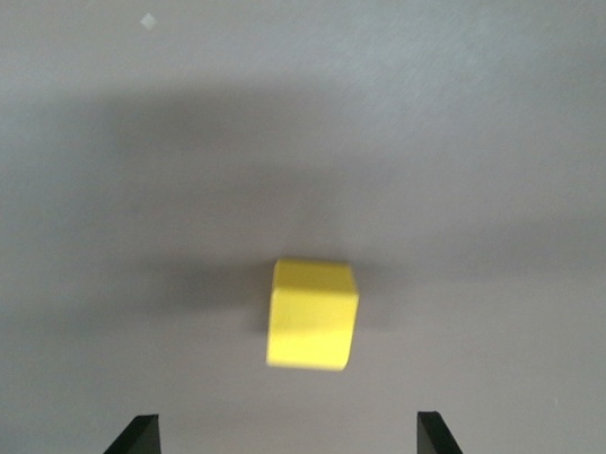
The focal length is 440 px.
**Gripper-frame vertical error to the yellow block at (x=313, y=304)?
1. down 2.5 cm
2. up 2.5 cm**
2. up 2.5 cm

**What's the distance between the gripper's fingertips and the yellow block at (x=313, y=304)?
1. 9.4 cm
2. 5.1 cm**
1. 9.4 cm

